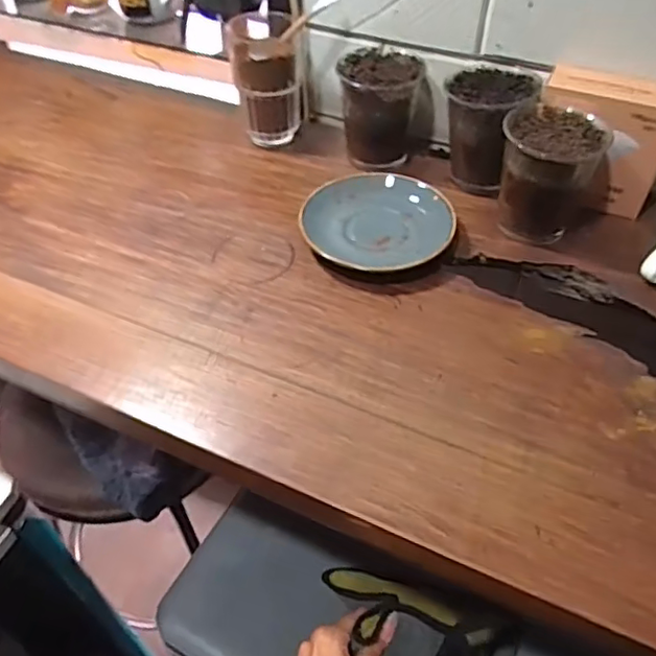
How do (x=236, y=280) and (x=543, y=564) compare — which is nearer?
(x=543, y=564)

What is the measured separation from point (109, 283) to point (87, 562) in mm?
862

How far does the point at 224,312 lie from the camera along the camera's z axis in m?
0.516

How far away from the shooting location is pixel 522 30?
22.19 inches

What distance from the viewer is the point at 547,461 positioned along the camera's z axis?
1.379 feet

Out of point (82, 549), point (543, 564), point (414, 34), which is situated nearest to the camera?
point (543, 564)

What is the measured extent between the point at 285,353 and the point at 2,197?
366 millimetres

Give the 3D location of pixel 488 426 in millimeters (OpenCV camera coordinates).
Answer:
(115, 71, 439)

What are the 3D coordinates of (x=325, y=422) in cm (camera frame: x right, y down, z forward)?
(-0.2, 6.9, 44.9)

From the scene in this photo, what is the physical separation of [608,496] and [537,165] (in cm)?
27.9

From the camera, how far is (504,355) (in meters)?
0.483

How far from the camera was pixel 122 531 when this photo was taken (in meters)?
1.238

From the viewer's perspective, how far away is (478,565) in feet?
1.244

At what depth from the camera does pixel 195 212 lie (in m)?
0.618

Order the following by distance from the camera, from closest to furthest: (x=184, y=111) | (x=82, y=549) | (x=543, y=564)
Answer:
(x=543, y=564)
(x=184, y=111)
(x=82, y=549)

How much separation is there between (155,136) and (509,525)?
582mm

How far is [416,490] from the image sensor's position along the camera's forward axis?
413 mm

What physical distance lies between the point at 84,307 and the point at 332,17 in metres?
0.391

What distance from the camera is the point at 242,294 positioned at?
1.751ft

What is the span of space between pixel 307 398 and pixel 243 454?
0.207ft

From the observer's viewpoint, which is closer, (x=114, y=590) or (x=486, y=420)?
(x=486, y=420)

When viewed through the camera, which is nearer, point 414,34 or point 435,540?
point 435,540

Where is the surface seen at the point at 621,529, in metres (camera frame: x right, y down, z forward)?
(0.186, 0.128, 0.390)
